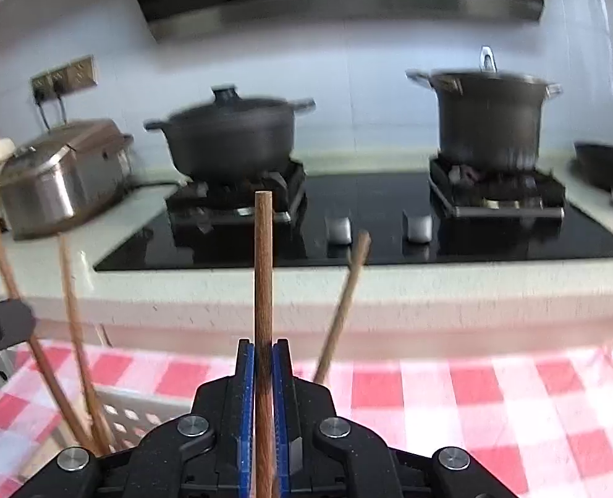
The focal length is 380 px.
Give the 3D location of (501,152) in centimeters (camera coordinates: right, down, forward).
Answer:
(31.0, -15.0, 53.2)

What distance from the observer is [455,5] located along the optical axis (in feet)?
2.182

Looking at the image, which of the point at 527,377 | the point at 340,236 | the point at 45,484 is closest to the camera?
the point at 45,484

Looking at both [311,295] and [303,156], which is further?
[303,156]

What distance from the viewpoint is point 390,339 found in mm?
410

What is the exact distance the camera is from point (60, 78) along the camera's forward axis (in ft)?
2.870

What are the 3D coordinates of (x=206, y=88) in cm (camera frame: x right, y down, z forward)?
(-24.3, -40.9, 88.3)

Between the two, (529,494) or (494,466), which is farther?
(494,466)

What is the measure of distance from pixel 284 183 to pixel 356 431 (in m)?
0.548

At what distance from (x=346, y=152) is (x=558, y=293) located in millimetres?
656

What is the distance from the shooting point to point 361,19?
2.567ft

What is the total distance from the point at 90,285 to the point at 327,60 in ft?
2.349

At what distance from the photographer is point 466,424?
0.329 m

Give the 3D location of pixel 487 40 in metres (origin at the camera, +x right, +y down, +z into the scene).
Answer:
(0.461, -0.509, 0.763)

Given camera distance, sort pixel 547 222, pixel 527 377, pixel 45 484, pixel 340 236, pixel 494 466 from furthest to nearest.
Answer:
pixel 547 222 → pixel 340 236 → pixel 527 377 → pixel 494 466 → pixel 45 484

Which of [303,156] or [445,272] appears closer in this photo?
[445,272]

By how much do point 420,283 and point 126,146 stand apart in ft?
2.494

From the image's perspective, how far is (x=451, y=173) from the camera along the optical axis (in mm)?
594

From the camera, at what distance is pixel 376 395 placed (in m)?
0.383

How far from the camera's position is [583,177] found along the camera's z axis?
76.2cm

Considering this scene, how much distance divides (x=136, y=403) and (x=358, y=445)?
0.179 metres

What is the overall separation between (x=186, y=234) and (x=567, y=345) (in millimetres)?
575

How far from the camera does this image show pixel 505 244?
466mm
